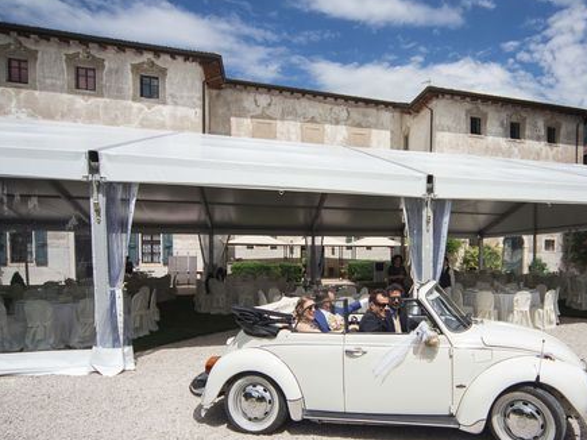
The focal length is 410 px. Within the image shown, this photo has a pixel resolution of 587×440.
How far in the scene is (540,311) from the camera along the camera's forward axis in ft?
27.3

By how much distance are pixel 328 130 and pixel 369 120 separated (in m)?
2.58

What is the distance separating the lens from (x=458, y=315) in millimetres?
3767

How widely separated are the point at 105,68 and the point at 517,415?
20.3 m

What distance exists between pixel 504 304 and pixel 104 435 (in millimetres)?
7743

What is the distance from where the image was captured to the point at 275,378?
3756mm

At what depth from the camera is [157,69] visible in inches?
764

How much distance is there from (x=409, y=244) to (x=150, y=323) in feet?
19.1

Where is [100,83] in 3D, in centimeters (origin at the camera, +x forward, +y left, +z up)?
(1897, 813, 582)

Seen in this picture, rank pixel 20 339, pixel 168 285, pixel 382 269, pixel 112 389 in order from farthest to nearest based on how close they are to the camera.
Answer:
1. pixel 382 269
2. pixel 168 285
3. pixel 20 339
4. pixel 112 389

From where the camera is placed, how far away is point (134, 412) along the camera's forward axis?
184 inches

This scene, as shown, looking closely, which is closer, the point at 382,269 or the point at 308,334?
the point at 308,334

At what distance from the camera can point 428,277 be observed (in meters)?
6.81

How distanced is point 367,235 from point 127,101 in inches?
476

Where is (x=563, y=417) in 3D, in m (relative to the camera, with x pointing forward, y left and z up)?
(3.13, -2.31, -1.69)

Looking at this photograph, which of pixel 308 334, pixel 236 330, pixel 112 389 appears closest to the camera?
pixel 308 334

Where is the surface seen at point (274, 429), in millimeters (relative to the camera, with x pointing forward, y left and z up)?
(3931, 173, -2075)

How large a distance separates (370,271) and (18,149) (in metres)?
19.7

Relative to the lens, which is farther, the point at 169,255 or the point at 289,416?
the point at 169,255

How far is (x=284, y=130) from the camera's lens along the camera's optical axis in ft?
72.1

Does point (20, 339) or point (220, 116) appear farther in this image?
point (220, 116)

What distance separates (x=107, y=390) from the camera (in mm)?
5407

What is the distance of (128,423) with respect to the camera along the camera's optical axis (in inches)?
173
